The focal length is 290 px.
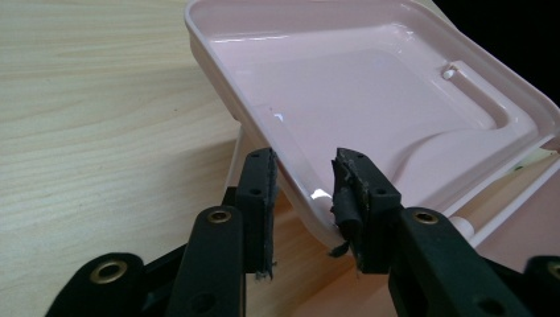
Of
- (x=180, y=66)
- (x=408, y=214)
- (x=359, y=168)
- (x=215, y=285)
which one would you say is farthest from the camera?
(x=180, y=66)

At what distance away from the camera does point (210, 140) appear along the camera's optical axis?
0.764 feet

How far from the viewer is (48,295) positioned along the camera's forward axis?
154 millimetres

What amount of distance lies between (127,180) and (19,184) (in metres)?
0.06

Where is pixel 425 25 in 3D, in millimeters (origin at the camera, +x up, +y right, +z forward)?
(125, 137, 267)

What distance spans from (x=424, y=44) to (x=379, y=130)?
127 millimetres

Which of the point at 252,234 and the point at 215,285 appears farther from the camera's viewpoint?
the point at 252,234

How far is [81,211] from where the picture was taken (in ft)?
0.58

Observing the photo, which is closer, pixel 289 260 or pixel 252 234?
pixel 252 234

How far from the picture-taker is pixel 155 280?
64 millimetres

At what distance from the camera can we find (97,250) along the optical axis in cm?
17.1

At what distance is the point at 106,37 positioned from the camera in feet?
0.81

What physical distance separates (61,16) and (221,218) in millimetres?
280

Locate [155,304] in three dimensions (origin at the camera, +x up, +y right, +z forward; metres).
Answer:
(-0.032, -0.027, 0.062)

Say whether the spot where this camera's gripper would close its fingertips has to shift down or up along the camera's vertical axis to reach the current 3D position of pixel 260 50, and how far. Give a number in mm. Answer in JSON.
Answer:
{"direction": "up", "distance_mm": 89}

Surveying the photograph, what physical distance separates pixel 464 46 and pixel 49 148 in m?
0.33

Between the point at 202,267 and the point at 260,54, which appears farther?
the point at 260,54

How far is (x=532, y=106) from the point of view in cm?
21.7

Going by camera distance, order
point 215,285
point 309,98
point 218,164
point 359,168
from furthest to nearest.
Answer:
point 218,164 → point 309,98 → point 359,168 → point 215,285

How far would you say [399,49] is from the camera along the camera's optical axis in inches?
10.46

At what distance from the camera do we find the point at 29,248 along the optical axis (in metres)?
0.16

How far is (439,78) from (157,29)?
0.862 ft

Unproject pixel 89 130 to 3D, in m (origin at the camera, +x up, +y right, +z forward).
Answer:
(0.020, -0.137, 0.204)

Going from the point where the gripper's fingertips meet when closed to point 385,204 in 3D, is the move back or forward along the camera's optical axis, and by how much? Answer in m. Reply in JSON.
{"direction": "back", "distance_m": 0.038}

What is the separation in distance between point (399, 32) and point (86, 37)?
0.28 m

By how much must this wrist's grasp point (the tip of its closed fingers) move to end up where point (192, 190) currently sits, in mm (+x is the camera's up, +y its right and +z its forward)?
(-16, -73, 94)

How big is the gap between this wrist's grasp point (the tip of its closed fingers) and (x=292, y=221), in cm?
11.7
